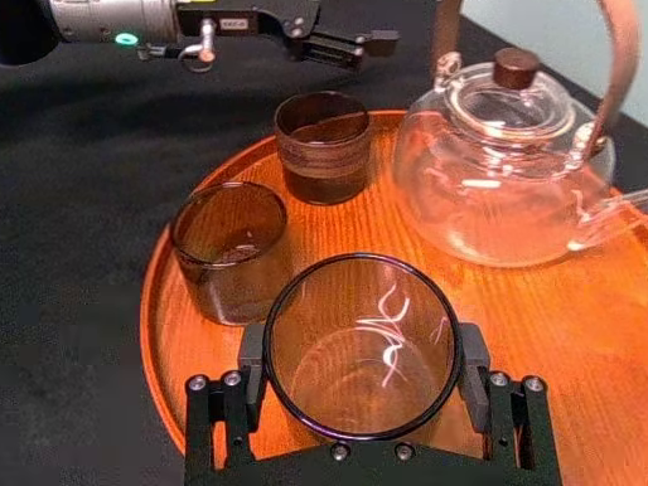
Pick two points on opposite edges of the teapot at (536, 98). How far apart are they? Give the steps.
Physical size ≈ 14.3 cm
Edge pixels: (398, 134), (634, 73)
Size in pixels = sqrt((634 - 398)^2 + (134 - 73)^2) = 244 px
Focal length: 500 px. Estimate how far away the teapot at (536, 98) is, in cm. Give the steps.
Distance = focal length * physical size / size in pixels = 500 * 14.3 / 244 = 29.3 cm
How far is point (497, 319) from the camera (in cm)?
29.6
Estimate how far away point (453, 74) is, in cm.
33.0
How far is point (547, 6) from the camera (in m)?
0.523
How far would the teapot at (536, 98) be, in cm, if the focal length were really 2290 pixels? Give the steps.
Distance = focal length * physical size / size in pixels = 2290 * 14.3 / 244 = 134.2 cm
